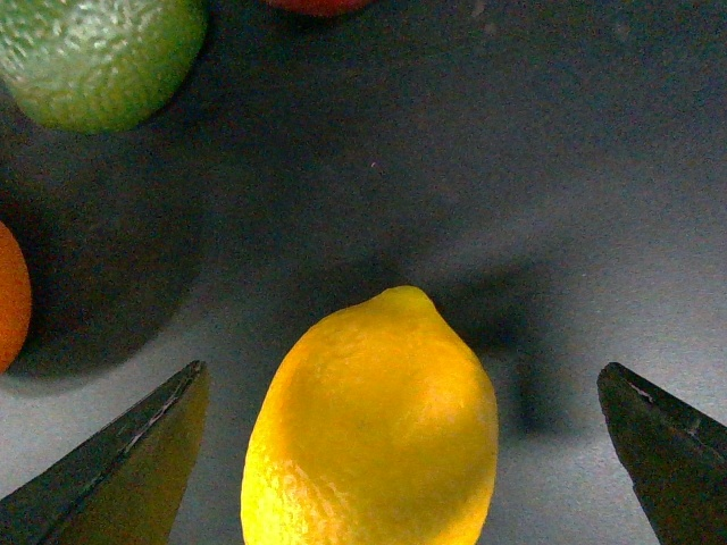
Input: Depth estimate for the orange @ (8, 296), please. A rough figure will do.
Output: The orange @ (8, 296) sits 16 cm from the camera.
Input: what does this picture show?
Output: it's a close view past a gripper's dark jaws of a rounded yellow object on a dark surface, with parts of green, orange and red objects near the edges.
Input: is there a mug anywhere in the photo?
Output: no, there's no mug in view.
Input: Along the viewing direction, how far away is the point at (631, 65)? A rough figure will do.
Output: Looking through the camera, the point at (631, 65) is about 15 cm away.
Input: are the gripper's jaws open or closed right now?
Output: the jaws are open, with a gap between them.
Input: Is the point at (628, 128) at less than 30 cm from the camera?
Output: yep
